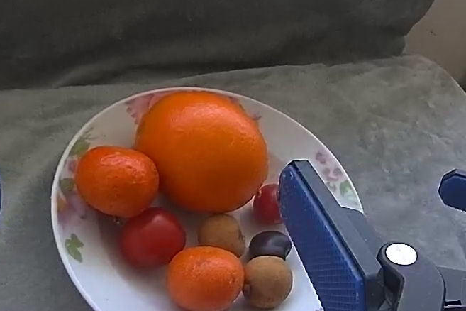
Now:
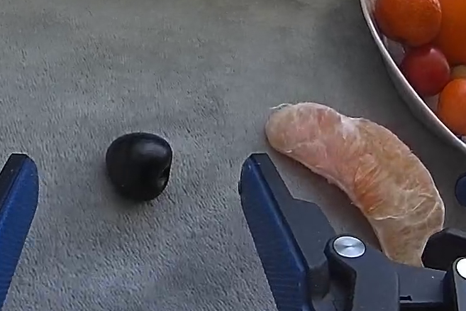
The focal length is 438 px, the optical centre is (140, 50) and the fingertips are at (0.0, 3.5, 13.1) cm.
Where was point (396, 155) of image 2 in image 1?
out of view
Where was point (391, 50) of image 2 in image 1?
[101, 225]
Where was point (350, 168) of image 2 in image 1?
out of view
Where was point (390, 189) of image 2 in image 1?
out of view
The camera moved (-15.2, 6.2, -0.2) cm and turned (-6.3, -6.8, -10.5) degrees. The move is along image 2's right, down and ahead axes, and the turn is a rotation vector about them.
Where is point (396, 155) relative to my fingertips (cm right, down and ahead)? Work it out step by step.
Same point in image 1: out of view, so can't triangulate
Depth by eye ≈ 16.0 cm
Right of the camera ≈ 11.0 cm
Down from the camera ≈ 4.5 cm
Offset = (right, down, depth) - fingertips = (11.0, 4.5, 16.0) - (0.0, 3.5, 13.1) = (11.0, 1.0, 2.9) cm
Would the fingertips close on that exact spot? no
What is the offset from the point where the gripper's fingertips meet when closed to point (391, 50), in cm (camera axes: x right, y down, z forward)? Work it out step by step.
Same point in image 1: (101, 225)
Lens distortion: too large to triangulate
Depth by eye ≈ 22.4 cm
Right of the camera ≈ 14.6 cm
Down from the camera ≈ 0.0 cm
Offset = (right, down, depth) - fingertips = (14.6, 0.0, 22.4) - (0.0, 3.5, 13.1) = (14.6, -3.5, 9.3) cm
Would the fingertips close on that exact spot? no
